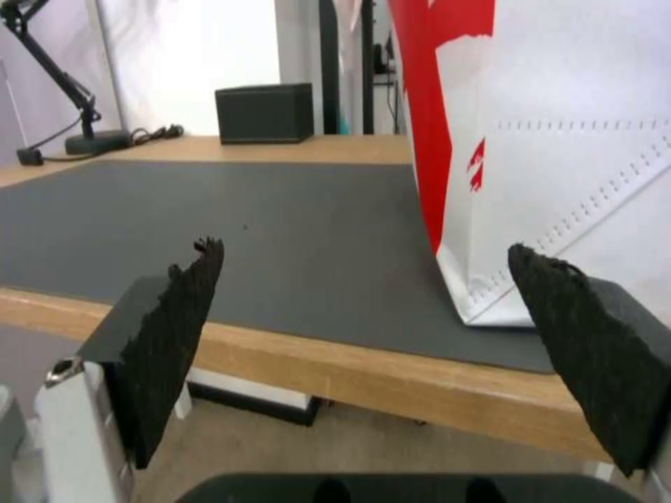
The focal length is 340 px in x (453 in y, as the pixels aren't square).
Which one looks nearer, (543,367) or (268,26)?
(543,367)

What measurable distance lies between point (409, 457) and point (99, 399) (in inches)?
47.51

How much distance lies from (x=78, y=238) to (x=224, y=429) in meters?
0.982

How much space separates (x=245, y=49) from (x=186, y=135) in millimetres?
281

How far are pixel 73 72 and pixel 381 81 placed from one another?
1.426 m

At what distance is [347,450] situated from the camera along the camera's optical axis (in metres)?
1.158

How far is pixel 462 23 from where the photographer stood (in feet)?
0.648

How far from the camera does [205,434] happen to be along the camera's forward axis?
1.230m

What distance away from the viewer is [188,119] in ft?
3.261

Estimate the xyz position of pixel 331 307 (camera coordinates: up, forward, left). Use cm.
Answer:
(-3.6, 28.6, 0.4)

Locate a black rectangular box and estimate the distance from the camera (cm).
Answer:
[263,112], 78.4 cm

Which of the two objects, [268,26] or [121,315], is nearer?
[121,315]

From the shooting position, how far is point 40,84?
3.499 feet

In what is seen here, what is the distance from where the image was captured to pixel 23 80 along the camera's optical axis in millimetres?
1077

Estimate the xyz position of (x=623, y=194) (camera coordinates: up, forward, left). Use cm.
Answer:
(2.4, 19.4, -16.5)

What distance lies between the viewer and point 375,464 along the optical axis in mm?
1108

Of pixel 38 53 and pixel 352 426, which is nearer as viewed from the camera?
pixel 38 53

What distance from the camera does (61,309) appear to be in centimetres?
31.2
